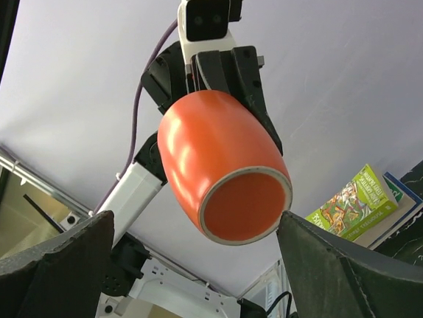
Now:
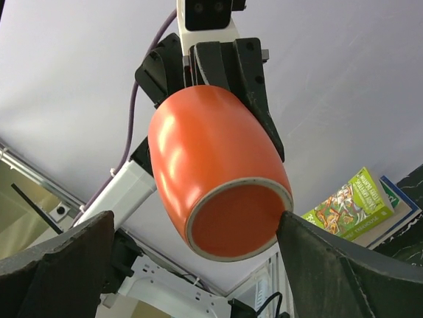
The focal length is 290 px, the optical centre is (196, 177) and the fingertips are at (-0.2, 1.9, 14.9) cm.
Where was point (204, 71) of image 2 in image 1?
[206, 78]
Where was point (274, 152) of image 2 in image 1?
[273, 146]
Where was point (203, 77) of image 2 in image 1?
[205, 82]
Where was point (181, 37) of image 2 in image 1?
[183, 48]
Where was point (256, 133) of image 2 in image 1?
[256, 130]
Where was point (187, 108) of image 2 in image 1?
[193, 111]
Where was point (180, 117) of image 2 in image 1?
[187, 119]
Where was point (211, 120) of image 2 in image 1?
[215, 120]
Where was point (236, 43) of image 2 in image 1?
[234, 51]
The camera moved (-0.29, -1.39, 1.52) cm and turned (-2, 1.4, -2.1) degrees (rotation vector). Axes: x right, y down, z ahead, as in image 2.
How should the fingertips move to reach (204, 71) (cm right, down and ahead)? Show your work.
In image 1: (206, 78)
Lens distortion: small
Without the rotation = (206, 78) rotated by (2, -1.4, 2.1) degrees = (203, 67)
Parallax in y = 67 - 71 = -4 px, too small to triangulate
Depth ≈ 23.3 cm
Right of the camera = (x - centre x) × depth / focal length = (204 - 196) × 23.3 / 290 = 0.6 cm
Down from the camera = (y - centre y) × depth / focal length = (71 - 177) × 23.3 / 290 = -8.5 cm
From the fingertips = (right, down, depth) - fingertips = (0.6, -8.5, 23.3) - (-0.2, 1.9, 14.9) = (0.8, -10.4, 8.4) cm
Is that point where the fingertips would close? no
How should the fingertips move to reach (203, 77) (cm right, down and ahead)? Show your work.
In image 1: (205, 82)
Lens distortion: small
Without the rotation = (205, 82) rotated by (2, -1.4, 2.1) degrees = (202, 71)
Parallax in y = 71 - 77 = -6 px, too small to triangulate
Depth ≈ 23.3 cm
Right of the camera = (x - centre x) × depth / focal length = (203 - 196) × 23.3 / 290 = 0.6 cm
Down from the camera = (y - centre y) × depth / focal length = (77 - 177) × 23.3 / 290 = -8.0 cm
From the fingertips = (right, down, depth) - fingertips = (0.6, -8.0, 23.3) - (-0.2, 1.9, 14.9) = (0.8, -9.9, 8.4) cm
Is that point where the fingertips would close? no
